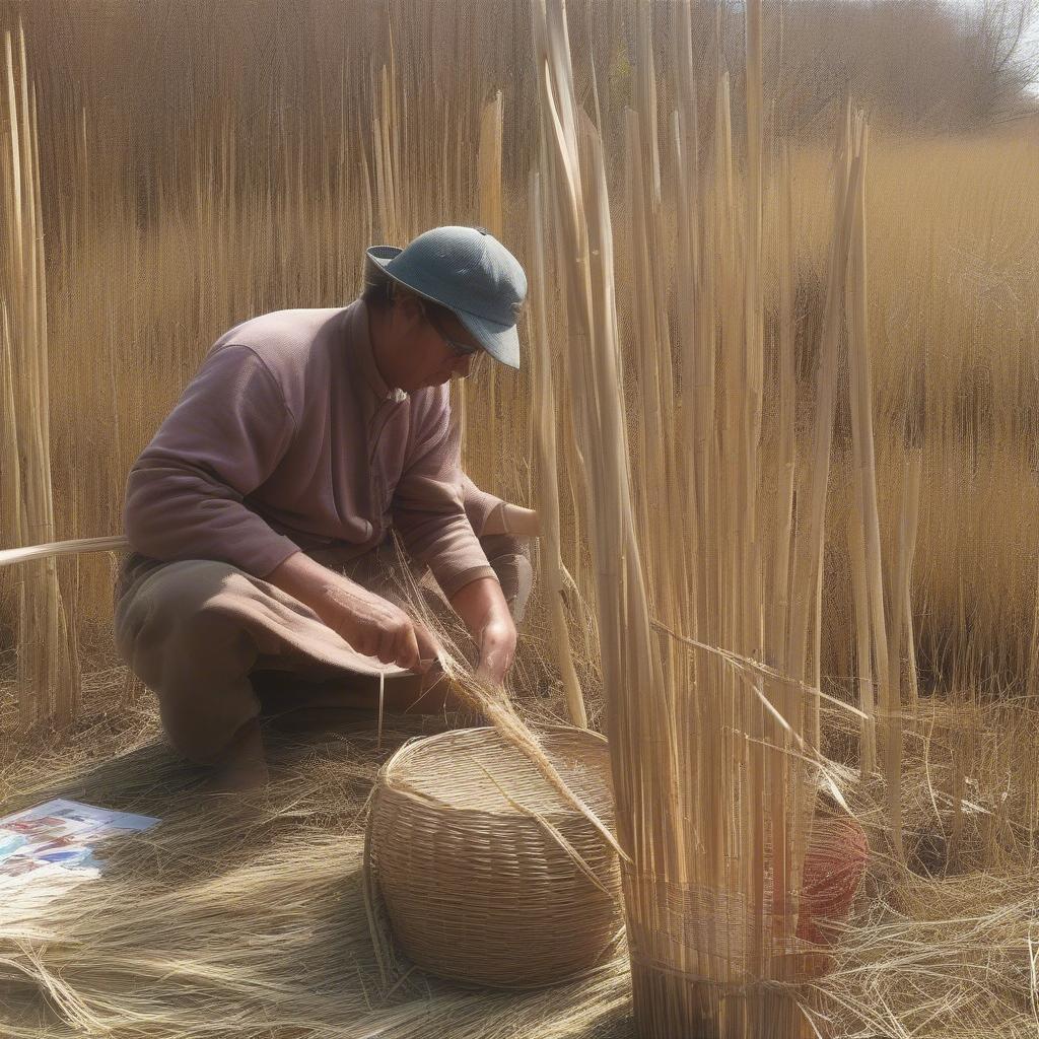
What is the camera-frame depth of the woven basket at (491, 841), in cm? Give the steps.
Edge pixels: (490, 726), (490, 987)
Real span across the line of sight ≈ 29.9 cm
Span in pixels = 987 - 726 = 261 px
Focal length ≈ 1190 px
Distance = focal length * real span / span in pixels = 1190 * 29.9 / 261 = 136.3 cm
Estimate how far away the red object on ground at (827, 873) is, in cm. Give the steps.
Edge pixels: (845, 816), (815, 944)
Real span across the line of sight ≈ 13.2 cm
Span in pixels = sqrt((845 - 815)^2 + (944 - 816)^2) = 131 px
Distance = focal length * real span / span in pixels = 1190 * 13.2 / 131 = 119.9 cm
